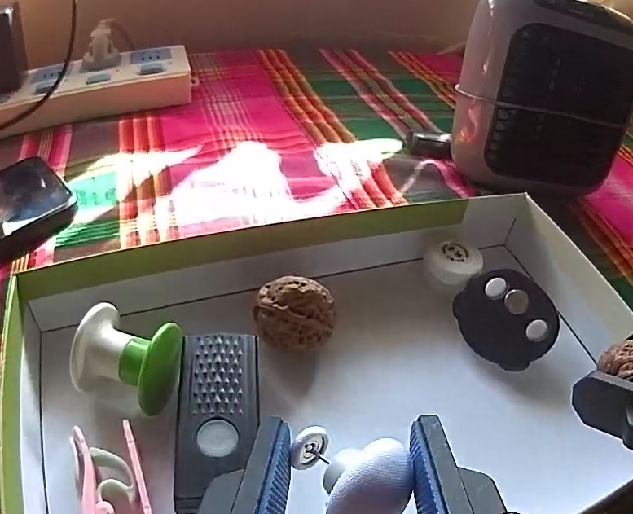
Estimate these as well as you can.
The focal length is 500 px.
Judging by depth only, is the point at <619, 381> nearer to the viewer than the point at <631, 258>? Reply YES or NO. YES
How far does the camera sit from the point at <57, 470>? approximately 14.8 centimeters
Depth of the point at <353, 162> from the viewer? approximately 31.2 centimeters
What's the distance to the point at <177, 485> from the camera position? approximately 13.1 centimeters
Is it the case that the point at <508, 207> lies farther from the camera than the point at <331, 475>? Reply YES or NO. YES
Estimate the real-world distance between the point at <57, 470> and the point at <177, 485>. approximately 5.4 centimeters
